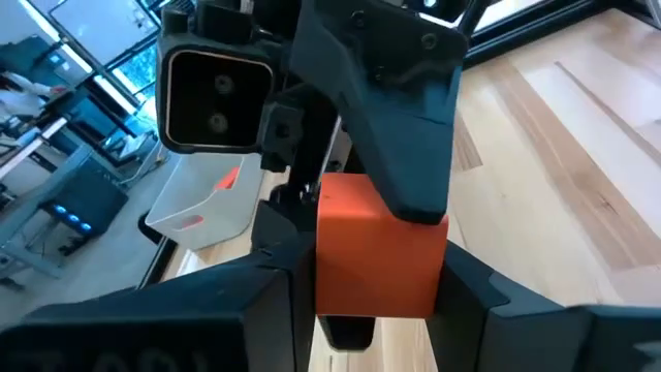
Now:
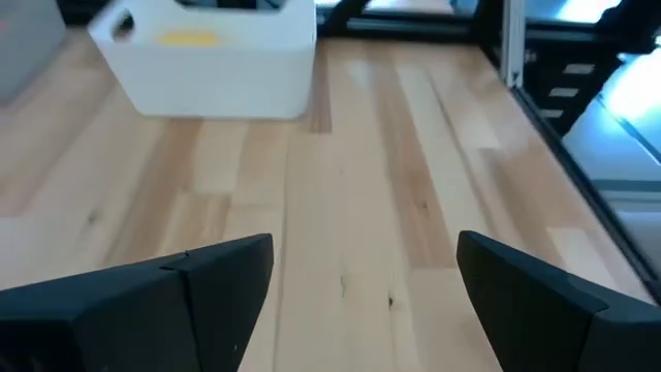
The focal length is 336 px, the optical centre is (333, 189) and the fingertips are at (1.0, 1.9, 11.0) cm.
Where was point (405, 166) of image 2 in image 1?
[568, 169]
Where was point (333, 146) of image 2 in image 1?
[487, 175]
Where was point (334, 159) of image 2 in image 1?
[492, 187]
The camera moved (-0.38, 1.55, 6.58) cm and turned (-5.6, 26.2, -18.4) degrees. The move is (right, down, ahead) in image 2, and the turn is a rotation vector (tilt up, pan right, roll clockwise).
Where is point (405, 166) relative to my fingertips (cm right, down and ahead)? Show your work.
Same point in image 1: (568, 169)
Lens distortion: small, but the point shifts too little to triangulate reliably
Depth by eye ≈ 32.5 cm
Right of the camera = (x - centre x) · depth / focal length = (405 - 333) · 32.5 / 336 = 7.0 cm
Down from the camera = (y - centre y) · depth / focal length = (166 - 189) · 32.5 / 336 = -2.2 cm
Offset = (right, down, depth) - fingertips = (7.0, -2.2, 32.5) - (1.0, 1.9, 11.0) = (6.0, -4.1, 21.5) cm
Is that point where the fingertips would close? no
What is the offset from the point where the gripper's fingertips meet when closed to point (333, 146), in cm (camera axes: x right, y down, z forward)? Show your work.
Same point in image 1: (487, 175)
Lens distortion: small
With the camera's turn undone = (487, 175) rotated by (5.6, -26.2, 18.4) degrees = (328, 166)
Shift in y = 166 - 146 = 20 px
Pixels from centre = 166 - 189 = -23 px
Depth = (focal length · move down - pixels from centre · move ahead) / shift = (336 · 1.55 - (-23) · 6.58) / 20 = (520.8 - (-151.34)) / 20 = 672.14 / 20 = 33.6 cm
Right of the camera = (x - centre x) · depth / focal length = (333 - 333) · 33.6 / 336 = 0.0 cm
Down from the camera = (y - centre y) · depth / focal length = (146 - 189) · 33.6 / 336 = -4.3 cm
Offset = (right, down, depth) - fingertips = (0.0, -4.3, 33.6) - (1.0, 1.9, 11.0) = (-1.0, -6.2, 22.6) cm
Is that point where the fingertips would close? no
